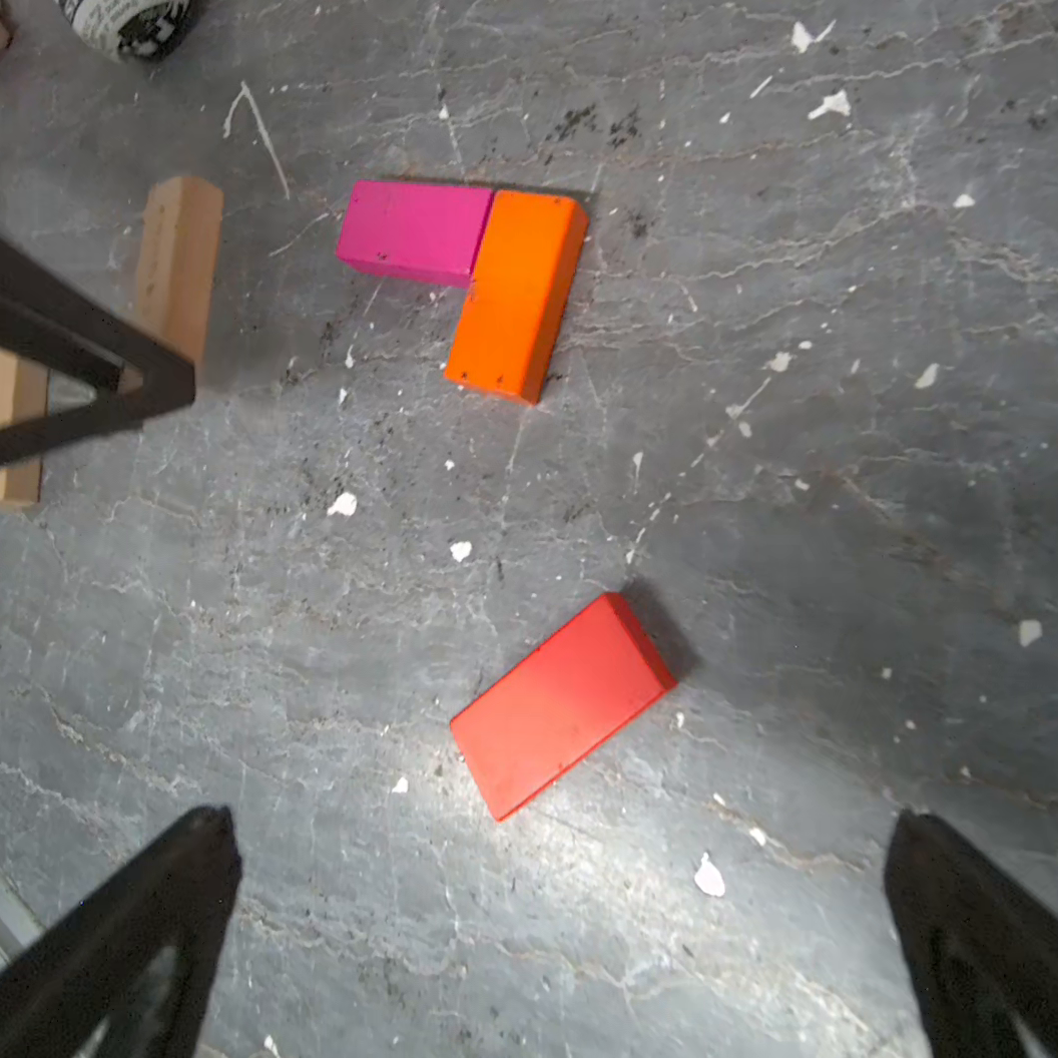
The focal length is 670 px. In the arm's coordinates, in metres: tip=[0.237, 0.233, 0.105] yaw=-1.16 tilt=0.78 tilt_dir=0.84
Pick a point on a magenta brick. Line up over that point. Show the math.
Magenta brick: at (410, 233)
Spot straight below the gripper: (712, 740)
Offset right in the image ≈ -0.092 m
Offset up in the image ≈ 0.148 m
Image right, in the arm's axes = (cos(yaw), sin(yaw)) = (cos(-1.16), sin(-1.16)) = (0.399, -0.917)
Image up, in the arm's axes = (-sin(yaw), cos(yaw)) = (0.917, 0.399)
Move = offset right × image right + offset up × image up = -0.092 × (0.399, -0.917) + 0.148 × (0.917, 0.399) = (0.099, 0.143) m
New position = tip + move = (0.237, 0.233) + (0.099, 0.143) = (0.336, 0.376) m
Length of the move = √(0.099² + 0.143²) = 0.174 m
Already lined up (within 0.02 m)? 0.174 ≥ 0.02, so no
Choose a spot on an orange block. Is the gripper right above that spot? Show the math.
Orange block: at (537, 224)
Spot straight below the gripper: (712, 740)
Offset right in the image ≈ -0.045 m
Offset up in the image ≈ 0.142 m
Image right, in the arm's axes = (cos(yaw), sin(yaw)) = (cos(-1.16), sin(-1.16)) = (0.399, -0.917)
Image up, in the arm's axes = (-sin(yaw), cos(yaw)) = (0.917, 0.399)
Move = offset right × image right + offset up × image up = -0.045 × (0.399, -0.917) + 0.142 × (0.917, 0.399) = (0.112, 0.098) m
New position = tip + move = (0.237, 0.233) + (0.112, 0.098) = (0.349, 0.331) m
Length of the move = √(0.112² + 0.098²) = 0.149 m
Lined up (within 0.02 m)? 0.149 ≥ 0.02, so no
